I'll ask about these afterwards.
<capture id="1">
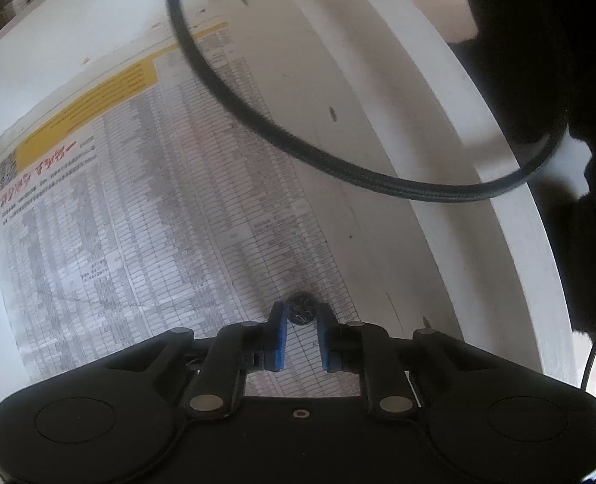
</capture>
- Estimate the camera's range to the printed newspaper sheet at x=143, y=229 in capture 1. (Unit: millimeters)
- 168 mm
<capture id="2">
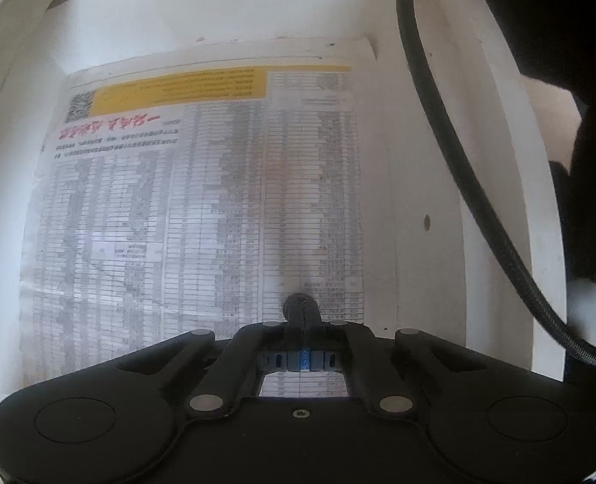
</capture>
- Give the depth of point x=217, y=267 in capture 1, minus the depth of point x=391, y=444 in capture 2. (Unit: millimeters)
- 119 mm
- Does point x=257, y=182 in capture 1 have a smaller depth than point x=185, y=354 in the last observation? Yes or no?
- No
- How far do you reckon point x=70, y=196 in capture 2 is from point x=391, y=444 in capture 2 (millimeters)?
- 235 mm
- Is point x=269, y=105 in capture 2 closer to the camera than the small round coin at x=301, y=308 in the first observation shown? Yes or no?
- No
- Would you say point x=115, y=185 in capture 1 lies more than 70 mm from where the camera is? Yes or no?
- Yes
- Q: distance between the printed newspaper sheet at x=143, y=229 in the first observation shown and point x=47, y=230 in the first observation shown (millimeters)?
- 83 mm
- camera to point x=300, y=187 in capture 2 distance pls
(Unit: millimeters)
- 182 mm
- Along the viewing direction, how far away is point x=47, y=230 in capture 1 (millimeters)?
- 171 mm
